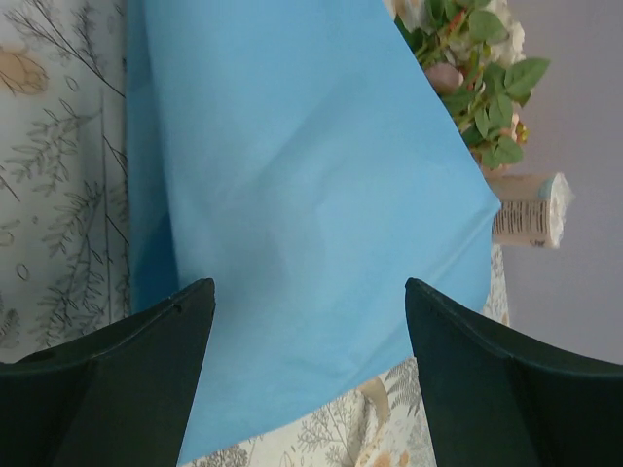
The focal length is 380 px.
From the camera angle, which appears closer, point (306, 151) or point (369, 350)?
point (306, 151)

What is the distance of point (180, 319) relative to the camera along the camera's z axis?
0.111m

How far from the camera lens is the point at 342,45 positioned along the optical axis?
0.214m

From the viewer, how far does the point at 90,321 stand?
19.2 centimetres

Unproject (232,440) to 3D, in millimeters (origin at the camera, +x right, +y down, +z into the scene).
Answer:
(-39, 98, 184)

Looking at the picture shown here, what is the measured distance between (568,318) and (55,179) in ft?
2.712

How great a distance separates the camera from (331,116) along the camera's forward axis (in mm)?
203

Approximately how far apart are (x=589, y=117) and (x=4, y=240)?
0.691m

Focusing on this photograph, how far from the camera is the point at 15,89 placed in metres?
0.166

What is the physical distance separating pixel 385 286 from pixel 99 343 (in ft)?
0.570

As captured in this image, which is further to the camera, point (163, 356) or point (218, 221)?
point (218, 221)

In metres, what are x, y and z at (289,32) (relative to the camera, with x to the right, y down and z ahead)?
(-0.011, -0.105, 0.194)

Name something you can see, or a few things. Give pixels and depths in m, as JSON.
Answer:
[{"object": "blooms", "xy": [477, 88], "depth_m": 0.419}, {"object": "paper", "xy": [292, 195], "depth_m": 0.186}]

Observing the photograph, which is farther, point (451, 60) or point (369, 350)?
point (451, 60)

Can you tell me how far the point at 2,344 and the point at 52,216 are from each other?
60 mm

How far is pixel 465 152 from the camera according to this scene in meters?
0.269

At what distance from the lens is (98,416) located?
7.0 cm

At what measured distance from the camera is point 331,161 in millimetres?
201
